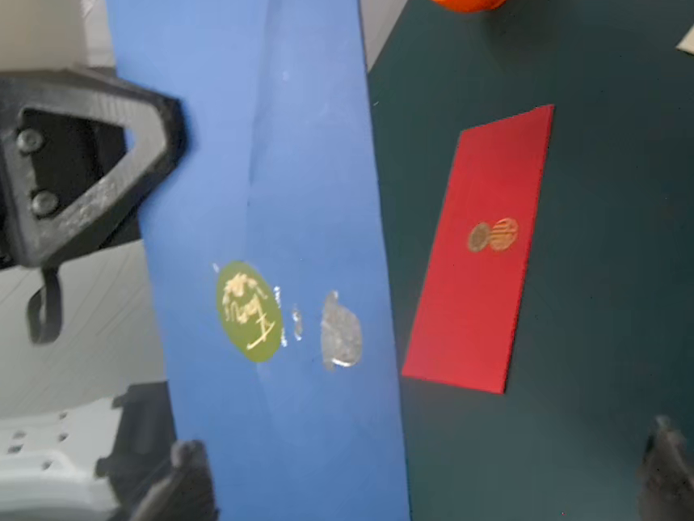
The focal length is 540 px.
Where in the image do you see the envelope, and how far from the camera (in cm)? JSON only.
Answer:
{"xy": [266, 192], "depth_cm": 16.6}

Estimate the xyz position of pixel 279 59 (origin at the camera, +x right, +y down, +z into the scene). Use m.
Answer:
(-0.019, -0.053, 0.150)

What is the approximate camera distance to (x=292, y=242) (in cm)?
16.4

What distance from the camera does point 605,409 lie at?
1.022ft

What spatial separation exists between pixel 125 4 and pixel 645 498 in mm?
196

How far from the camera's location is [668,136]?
33.0 centimetres

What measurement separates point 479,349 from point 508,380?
0.036 m

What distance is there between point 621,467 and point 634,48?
0.897 feet

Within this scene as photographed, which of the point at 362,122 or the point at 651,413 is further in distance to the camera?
the point at 651,413

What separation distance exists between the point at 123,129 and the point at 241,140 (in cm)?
5.9

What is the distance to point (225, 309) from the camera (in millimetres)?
192

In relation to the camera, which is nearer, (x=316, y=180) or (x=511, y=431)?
(x=316, y=180)

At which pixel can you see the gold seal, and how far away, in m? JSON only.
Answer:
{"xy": [250, 312], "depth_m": 0.184}

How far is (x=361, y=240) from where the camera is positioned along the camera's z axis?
0.150 meters

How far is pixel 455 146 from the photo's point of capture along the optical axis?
1.671 feet

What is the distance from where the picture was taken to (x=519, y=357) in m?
0.372

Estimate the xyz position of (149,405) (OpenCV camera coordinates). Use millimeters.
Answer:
(-144, 96, 453)

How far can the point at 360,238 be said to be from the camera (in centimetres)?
15.0

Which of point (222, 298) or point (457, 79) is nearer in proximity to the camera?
point (222, 298)
